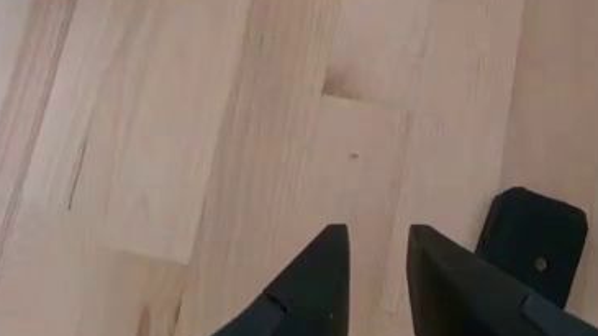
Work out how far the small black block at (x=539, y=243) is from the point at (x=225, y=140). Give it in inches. About 6.3 inches.
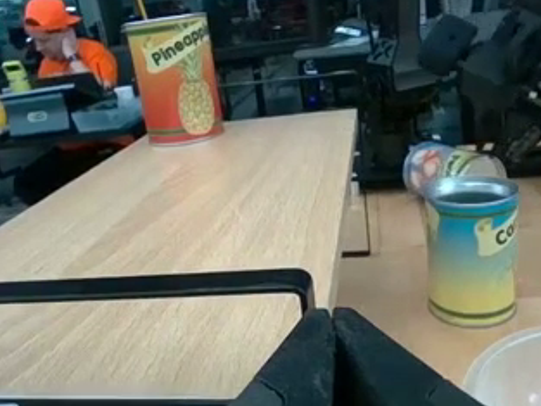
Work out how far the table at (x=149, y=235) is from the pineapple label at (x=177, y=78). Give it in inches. About 8.5 inches.
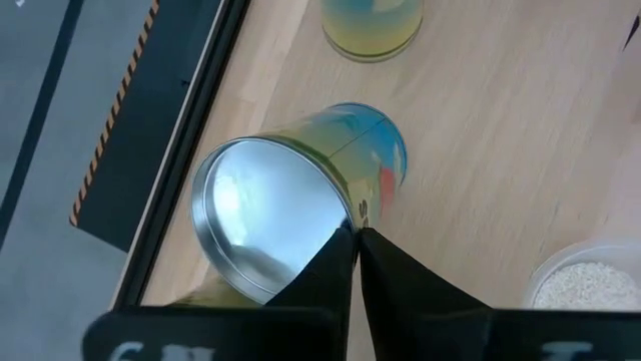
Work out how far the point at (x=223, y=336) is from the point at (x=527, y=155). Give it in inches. About 8.5 inches.
